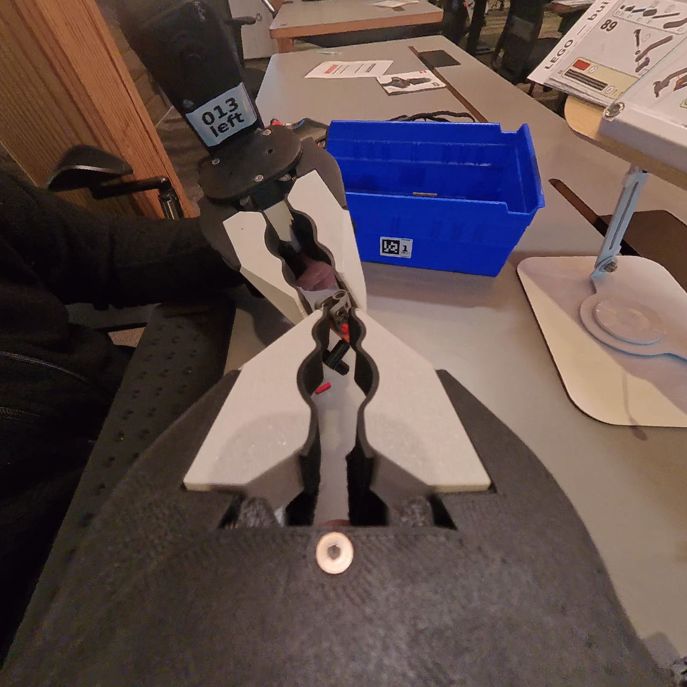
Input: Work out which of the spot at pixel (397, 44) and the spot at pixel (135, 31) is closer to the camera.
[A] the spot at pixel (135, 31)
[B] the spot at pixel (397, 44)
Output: [A]
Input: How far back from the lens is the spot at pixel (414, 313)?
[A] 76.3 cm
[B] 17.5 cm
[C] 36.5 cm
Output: [C]
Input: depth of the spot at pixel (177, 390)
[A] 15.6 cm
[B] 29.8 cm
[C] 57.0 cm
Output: [B]
